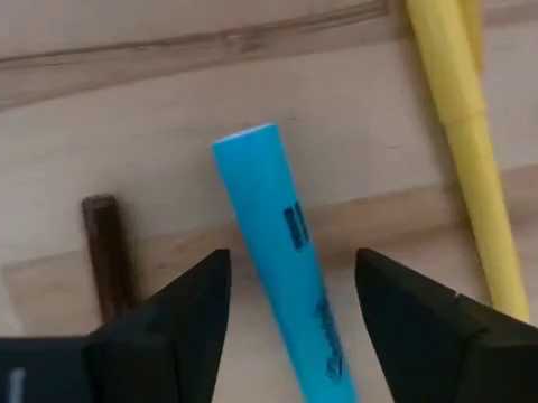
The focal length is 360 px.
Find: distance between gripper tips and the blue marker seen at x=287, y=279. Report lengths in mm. 16 millimeters
